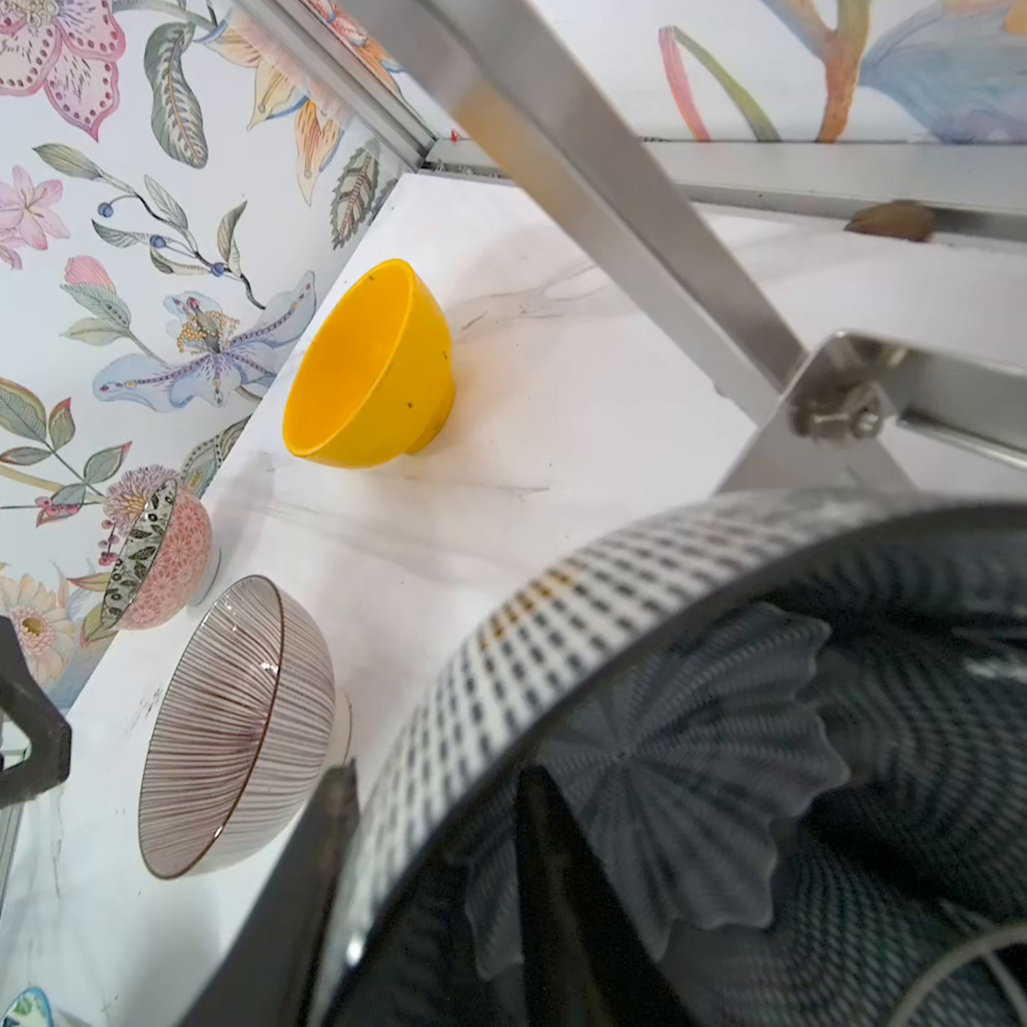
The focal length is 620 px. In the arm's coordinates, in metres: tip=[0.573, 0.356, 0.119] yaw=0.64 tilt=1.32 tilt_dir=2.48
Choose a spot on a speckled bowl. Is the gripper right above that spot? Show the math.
Speckled bowl: pixel (524, 682)
Going straight down, the gripper lands at: (729, 890)
Error right in the image ≈ 0.043 m (measured parallel to the ground, though from here the point appears left of the landing spot)
Error up in the image ≈ -0.004 m
Image right, in the arm's axes = (cos(yaw), sin(yaw)) = (cos(0.64), sin(0.64)) = (0.802, 0.597)
Image up, in the arm's axes = (-sin(yaw), cos(yaw)) = (-0.597, 0.802)
Move = error right × image right + error up × image up = 0.043 × (0.802, 0.597) + (-0.004) × (-0.597, 0.802) = (0.037, 0.022) m
Goal = tip + move = (0.573, 0.356) + (0.037, 0.022) = (0.610, 0.378) m
Distance to move = √(0.037² + 0.022²) = 0.043 m
Lined up (within 0.02 m)? 0.043 ≥ 0.02, so no
